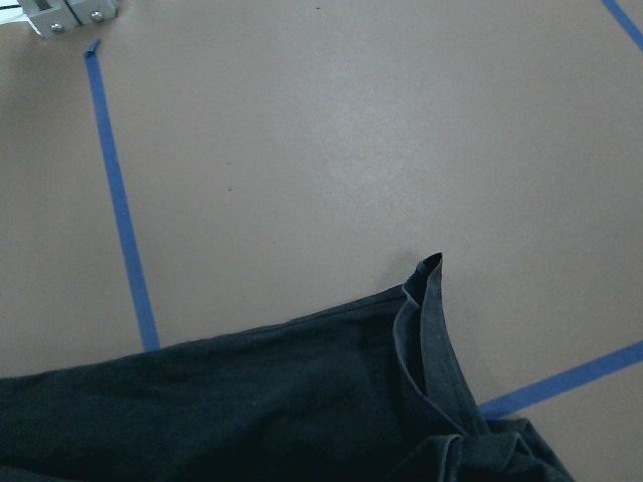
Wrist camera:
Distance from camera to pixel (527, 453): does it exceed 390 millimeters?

no

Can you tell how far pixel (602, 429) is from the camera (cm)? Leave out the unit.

25.1

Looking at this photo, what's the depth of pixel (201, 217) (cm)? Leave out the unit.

31.2

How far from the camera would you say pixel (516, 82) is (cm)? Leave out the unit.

33.8

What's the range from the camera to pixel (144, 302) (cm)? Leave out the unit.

29.2

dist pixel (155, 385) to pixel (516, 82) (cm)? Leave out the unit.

31.7

